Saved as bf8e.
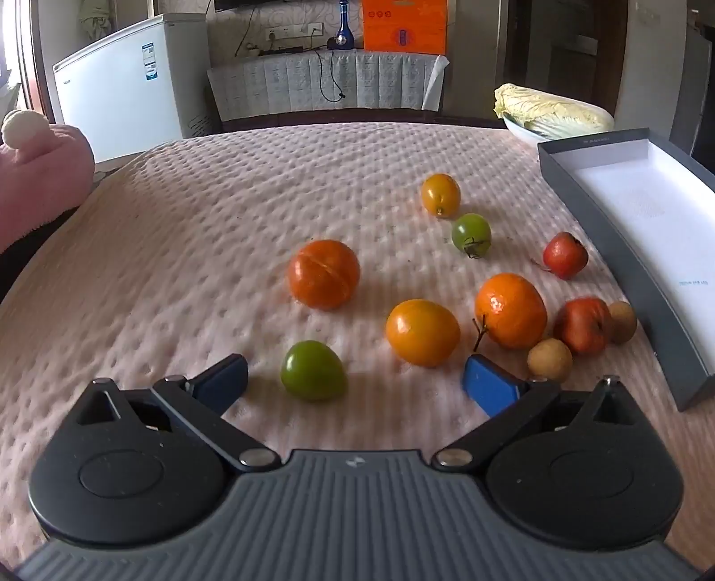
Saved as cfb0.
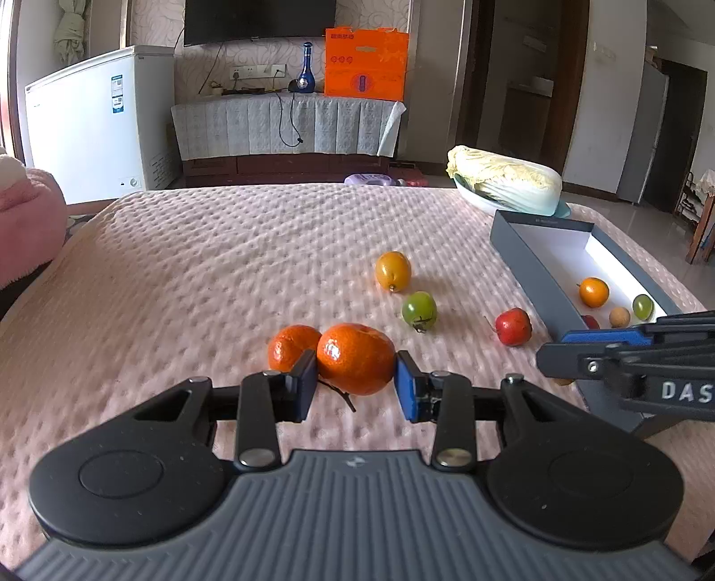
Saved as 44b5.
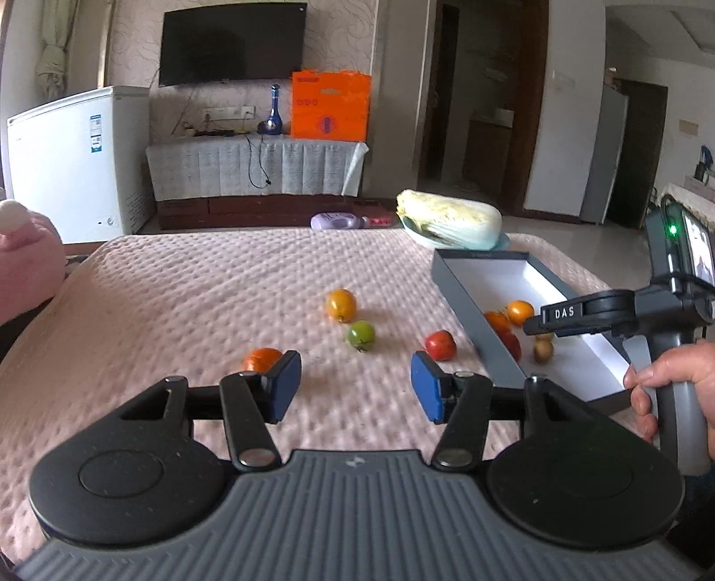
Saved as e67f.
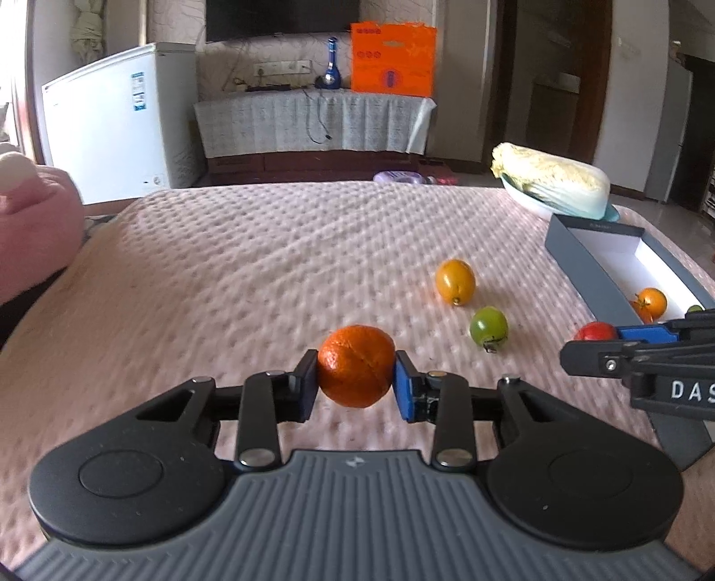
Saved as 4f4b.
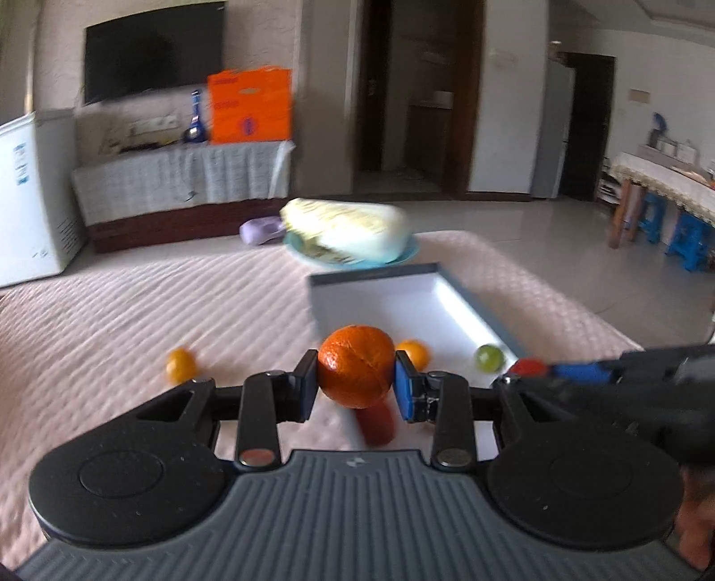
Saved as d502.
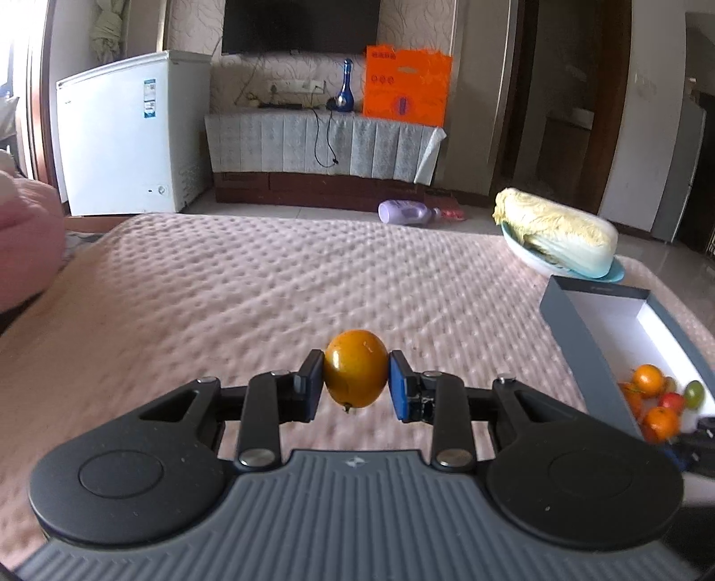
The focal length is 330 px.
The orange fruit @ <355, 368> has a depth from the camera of 13.5 centimetres.
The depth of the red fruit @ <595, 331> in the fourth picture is 15.1 centimetres.
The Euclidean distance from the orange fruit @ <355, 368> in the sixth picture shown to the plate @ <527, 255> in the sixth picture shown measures 32.8 centimetres.
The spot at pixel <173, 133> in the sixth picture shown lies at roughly 133.4 centimetres from the camera.
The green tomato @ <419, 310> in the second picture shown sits 25.1 centimetres from the camera.
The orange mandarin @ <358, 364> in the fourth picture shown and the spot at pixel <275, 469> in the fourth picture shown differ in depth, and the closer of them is the spot at pixel <275, 469> in the fourth picture shown.
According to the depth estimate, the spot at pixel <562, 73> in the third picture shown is 198.0 centimetres from the camera.
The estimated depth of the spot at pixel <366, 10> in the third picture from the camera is 164.6 centimetres.
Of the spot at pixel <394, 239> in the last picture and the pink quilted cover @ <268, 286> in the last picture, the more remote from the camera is the spot at pixel <394, 239> in the last picture.
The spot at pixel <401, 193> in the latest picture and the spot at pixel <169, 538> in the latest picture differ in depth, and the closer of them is the spot at pixel <169, 538> in the latest picture.
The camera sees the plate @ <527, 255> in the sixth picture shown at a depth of 37.6 centimetres.
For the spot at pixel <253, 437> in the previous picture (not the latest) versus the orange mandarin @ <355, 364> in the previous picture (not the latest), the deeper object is the orange mandarin @ <355, 364> in the previous picture (not the latest).
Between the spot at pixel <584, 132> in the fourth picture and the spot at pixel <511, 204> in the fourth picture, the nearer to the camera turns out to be the spot at pixel <511, 204> in the fourth picture.
